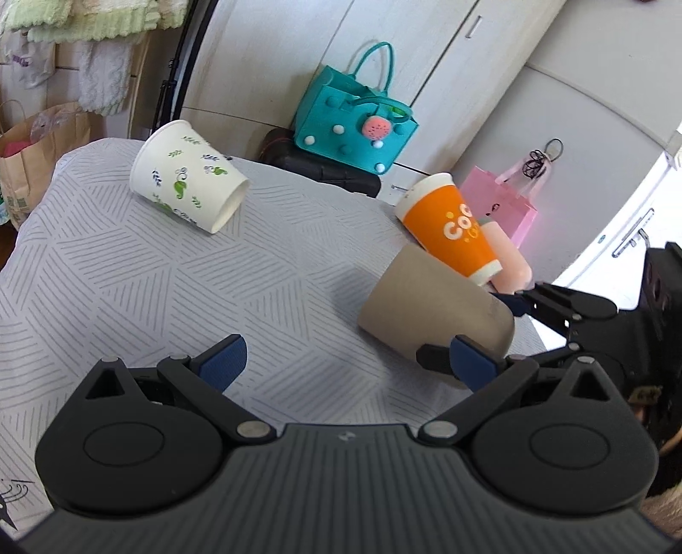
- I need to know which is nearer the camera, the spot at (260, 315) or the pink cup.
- The spot at (260, 315).
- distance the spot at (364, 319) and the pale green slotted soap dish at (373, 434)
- This photo doesn't show any pale green slotted soap dish.
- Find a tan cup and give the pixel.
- (431, 311)
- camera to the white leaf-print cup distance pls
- Approx. 20.2 centimetres.
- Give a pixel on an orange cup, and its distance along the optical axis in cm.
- (452, 230), 34.2 centimetres
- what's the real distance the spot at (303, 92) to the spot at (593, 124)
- Approx. 91.3 centimetres.
